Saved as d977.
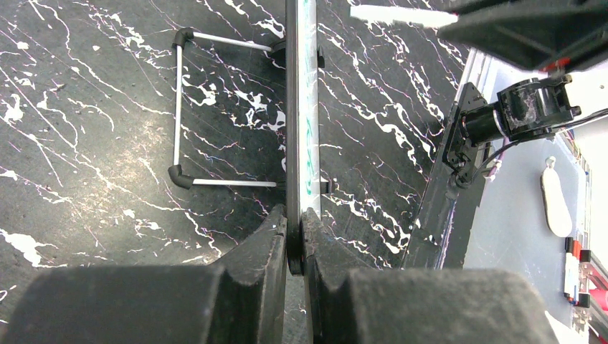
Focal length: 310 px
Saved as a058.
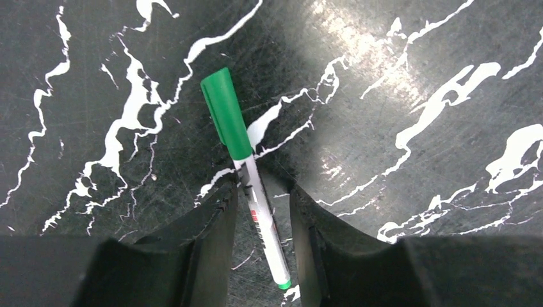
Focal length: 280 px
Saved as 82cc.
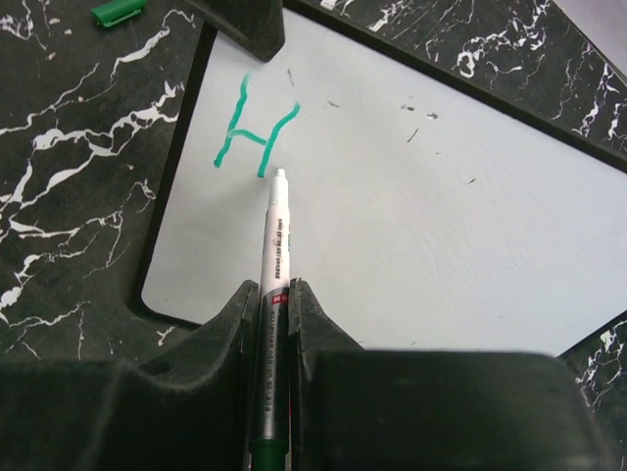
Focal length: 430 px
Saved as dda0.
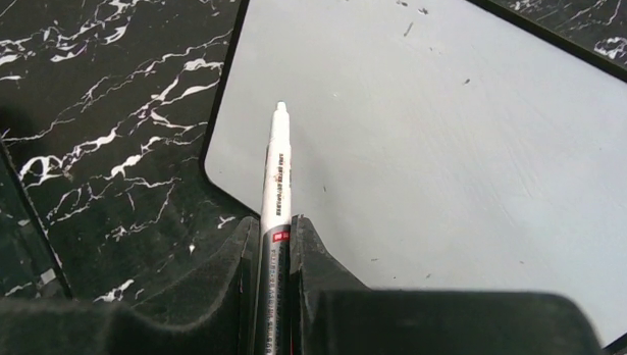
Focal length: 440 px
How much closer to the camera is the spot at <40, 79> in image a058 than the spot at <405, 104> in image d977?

35.2 cm.

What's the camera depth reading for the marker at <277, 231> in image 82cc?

15.9 cm.

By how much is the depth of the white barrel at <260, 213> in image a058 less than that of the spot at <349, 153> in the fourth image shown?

14.1 cm.

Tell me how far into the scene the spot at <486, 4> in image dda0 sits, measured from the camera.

21.7 cm.

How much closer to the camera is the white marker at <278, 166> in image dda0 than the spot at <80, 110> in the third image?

14.0 cm.

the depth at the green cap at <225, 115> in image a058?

11.8 cm.

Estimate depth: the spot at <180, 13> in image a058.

11.0 cm.

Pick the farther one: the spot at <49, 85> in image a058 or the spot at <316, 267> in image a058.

The spot at <49, 85> in image a058.

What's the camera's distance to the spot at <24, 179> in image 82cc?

28.1 cm.

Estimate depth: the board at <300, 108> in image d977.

13.4 cm.

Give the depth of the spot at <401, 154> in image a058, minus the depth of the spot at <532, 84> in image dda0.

-8.2 cm.

